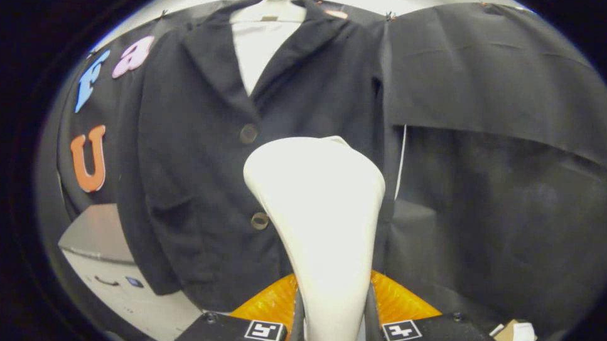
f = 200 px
Measure how far pixel <388, 310> and pixel <371, 299> are from each other. (Unit: meters)
0.016 m.

Measure how far pixel <367, 295> and pixel <357, 309> are from each other. (Unit: meters)
0.014 m.

Measure how far pixel <318, 315> and pixel <427, 313> are from each other.
1) 0.019 m
2) 0.033 m
3) 0.058 m
3)

